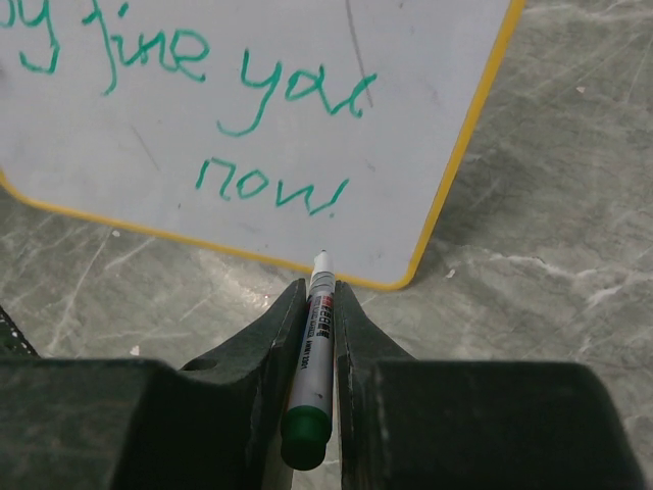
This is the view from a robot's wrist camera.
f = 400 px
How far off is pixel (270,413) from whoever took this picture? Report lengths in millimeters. Approximately 75 millimeters.
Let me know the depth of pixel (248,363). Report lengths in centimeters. 7.7 centimeters or so.
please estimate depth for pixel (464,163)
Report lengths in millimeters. The depth is 283 millimeters.
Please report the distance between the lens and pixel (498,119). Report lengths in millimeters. It's about 281 millimeters away.
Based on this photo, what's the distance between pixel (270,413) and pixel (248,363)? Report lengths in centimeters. Approximately 1.0 centimeters.
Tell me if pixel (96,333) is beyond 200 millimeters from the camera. Yes.
